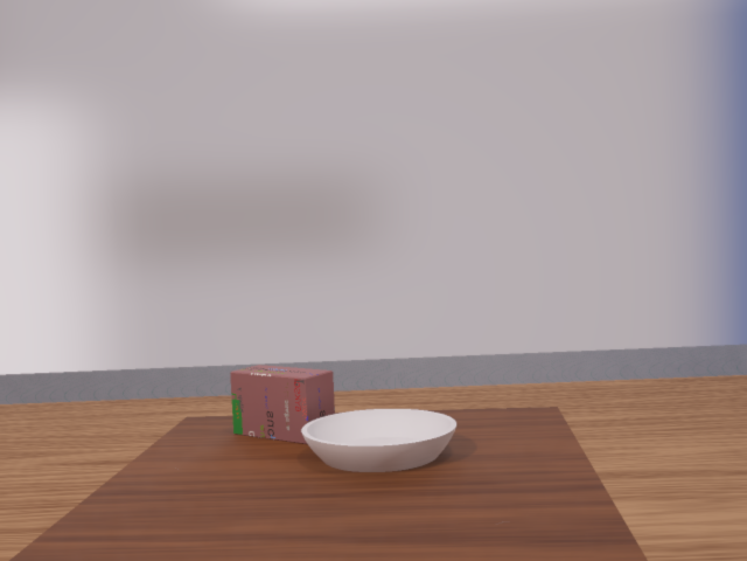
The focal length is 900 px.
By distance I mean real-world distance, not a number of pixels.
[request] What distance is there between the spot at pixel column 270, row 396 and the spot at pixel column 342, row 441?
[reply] 6cm.
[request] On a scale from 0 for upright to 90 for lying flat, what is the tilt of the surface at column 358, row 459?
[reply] 34°.
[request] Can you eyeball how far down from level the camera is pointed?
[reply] 4°.
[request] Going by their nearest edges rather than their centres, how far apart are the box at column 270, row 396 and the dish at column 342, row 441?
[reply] 1cm.
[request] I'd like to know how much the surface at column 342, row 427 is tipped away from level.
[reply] 58°.
